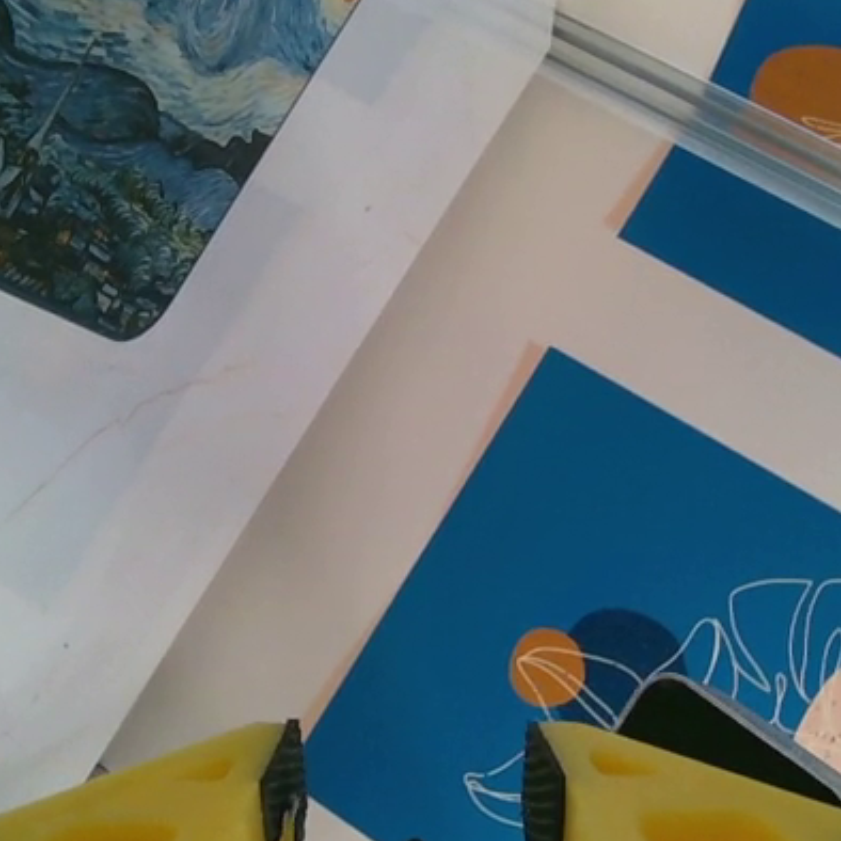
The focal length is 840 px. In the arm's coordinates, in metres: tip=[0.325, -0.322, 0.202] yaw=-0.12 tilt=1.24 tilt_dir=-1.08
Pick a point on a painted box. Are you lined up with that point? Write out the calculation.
Painted box: pixel (35, 107)
Going straight down, the gripper lands: left of the picture
Gap right in the picture ≈ 0.055 m
Gap up in the picture ≈ -0.022 m
Picture right, in the arm's axes = (cos(yaw), sin(yaw)) = (cos(-0.12), sin(-0.12)) = (0.993, -0.120)
Picture up, in the arm's axes = (-sin(yaw), cos(yaw)) = (0.120, 0.993)
Move = gap right · picture right + gap up · picture up = 0.055 · (0.993, -0.120) + (-0.022) · (0.120, 0.993) = (0.052, -0.028) m
New position = tip + move = (0.325, -0.322) + (0.052, -0.028) = (0.377, -0.350) m
Length of the move = √(0.052² + (-0.028)²) = 0.059 m
Lined up (within 0.02 m)? 0.059 ≥ 0.02, so no
